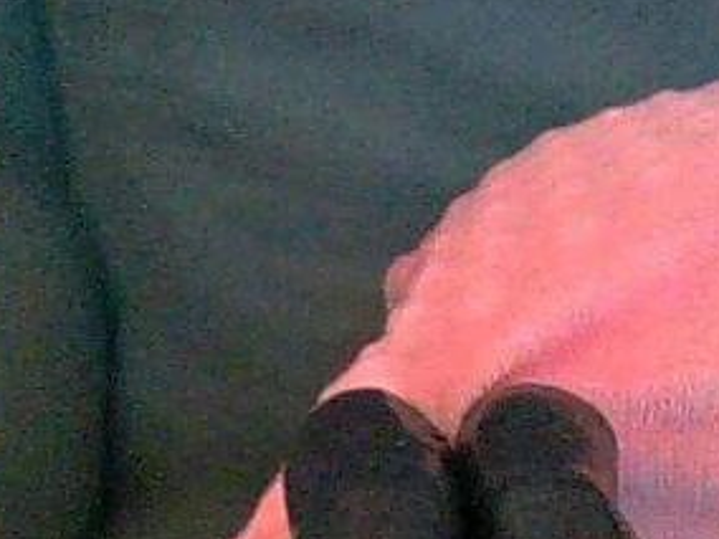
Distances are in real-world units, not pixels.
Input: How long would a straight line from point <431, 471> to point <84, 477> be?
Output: Just about 0.404m.
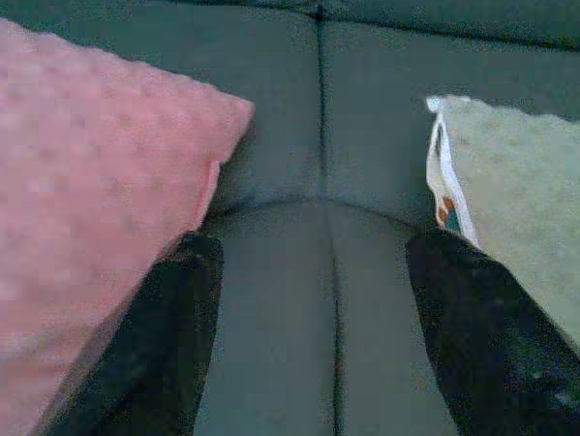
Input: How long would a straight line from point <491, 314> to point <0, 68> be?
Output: Just about 0.258m.
